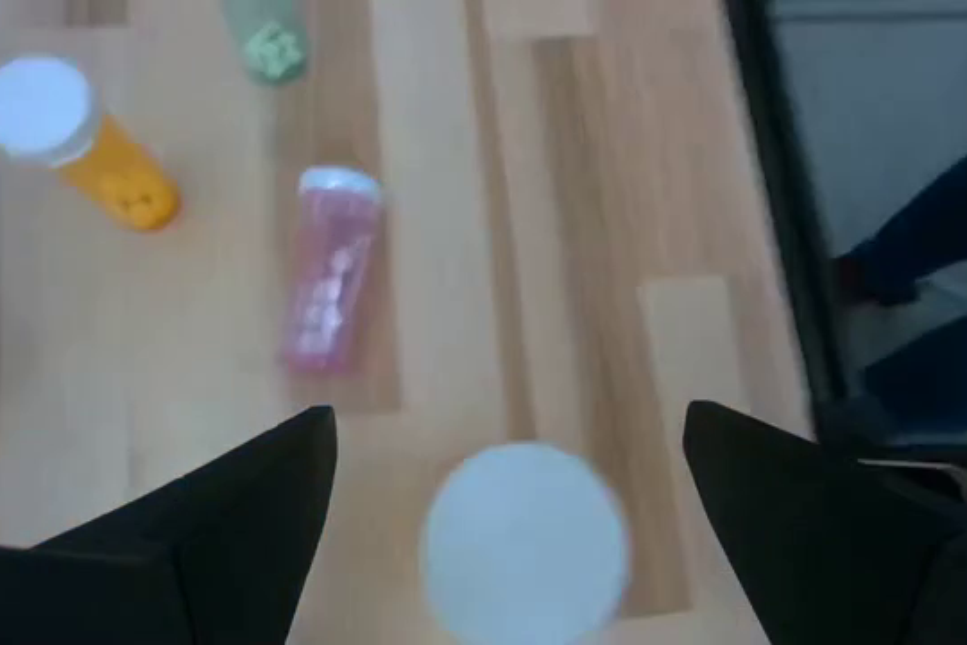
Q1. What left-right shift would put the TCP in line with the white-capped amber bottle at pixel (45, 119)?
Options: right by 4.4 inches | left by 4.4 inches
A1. left by 4.4 inches

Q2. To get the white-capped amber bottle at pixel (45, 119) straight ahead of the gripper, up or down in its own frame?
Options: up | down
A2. up

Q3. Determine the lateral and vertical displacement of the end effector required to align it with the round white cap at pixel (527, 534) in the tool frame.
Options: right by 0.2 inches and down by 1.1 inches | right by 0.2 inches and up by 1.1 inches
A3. right by 0.2 inches and down by 1.1 inches

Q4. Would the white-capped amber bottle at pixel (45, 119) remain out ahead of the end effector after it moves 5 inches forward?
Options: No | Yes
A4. No

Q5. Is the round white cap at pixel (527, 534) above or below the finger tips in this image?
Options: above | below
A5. below

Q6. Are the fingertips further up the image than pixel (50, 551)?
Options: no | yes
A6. yes

